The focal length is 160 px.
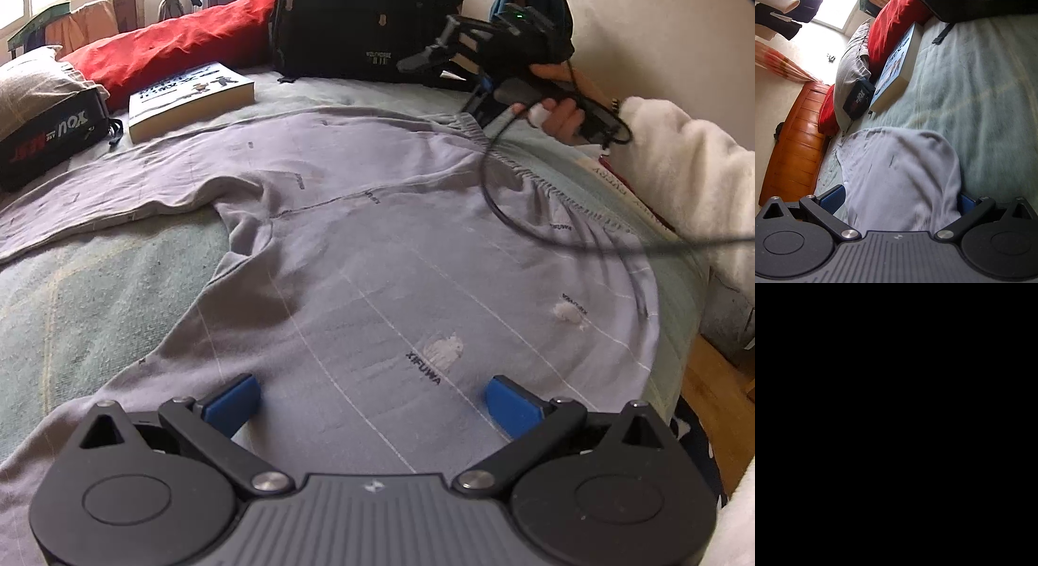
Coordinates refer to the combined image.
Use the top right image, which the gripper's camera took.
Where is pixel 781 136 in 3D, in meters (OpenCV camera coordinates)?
(-1.176, -0.064, 1.361)

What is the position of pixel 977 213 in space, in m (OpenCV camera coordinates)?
(0.039, 0.035, 0.066)

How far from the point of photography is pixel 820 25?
1963mm

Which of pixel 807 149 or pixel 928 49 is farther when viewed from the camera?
pixel 807 149

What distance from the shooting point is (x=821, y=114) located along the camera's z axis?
1.233 m

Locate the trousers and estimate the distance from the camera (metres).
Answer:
[903,174], 0.200 metres

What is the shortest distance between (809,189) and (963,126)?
1572mm

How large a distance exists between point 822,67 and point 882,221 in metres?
2.212

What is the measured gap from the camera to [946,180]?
0.144m

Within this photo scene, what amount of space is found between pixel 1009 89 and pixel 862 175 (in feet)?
0.994

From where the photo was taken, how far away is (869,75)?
53.5cm

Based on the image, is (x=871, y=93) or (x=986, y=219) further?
(x=871, y=93)

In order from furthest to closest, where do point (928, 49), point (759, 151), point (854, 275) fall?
point (759, 151), point (928, 49), point (854, 275)

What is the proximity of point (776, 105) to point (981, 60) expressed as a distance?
1.944 m

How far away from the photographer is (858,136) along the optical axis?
52.0cm

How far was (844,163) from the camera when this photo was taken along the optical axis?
22.93 inches

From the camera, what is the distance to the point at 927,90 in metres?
0.240

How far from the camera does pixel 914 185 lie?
0.177 meters
